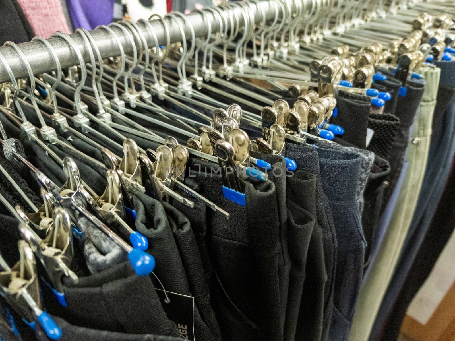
**Question:** What is the distance between the camera and the blue plastic clip grip near (141,262)? Reply in plain English.
**Answer:** The camera's distance to the blue plastic clip grip near (141,262) comes out to 0.339m.

**Question:** Guess how far the hanger hook near (82,72) is from the lens. Reply in plain English.
**Answer:** The depth of the hanger hook near (82,72) is 0.485m.

**Question:** What depth would a depth sensor at the camera report for pixel (178,183)? Reply in plain English.
**Answer:** The camera is separated from pixel (178,183) by 0.421m.

**Question:** What is the distance between the camera and pixel (6,167)? Reply in plain English.
**Answer:** Seen from the camera, pixel (6,167) lies at a depth of 0.444m.

**Question:** Report the depth value at pixel (358,161). Reply in plain English.
**Answer:** The z-distance from the camera to pixel (358,161) is 0.452m.

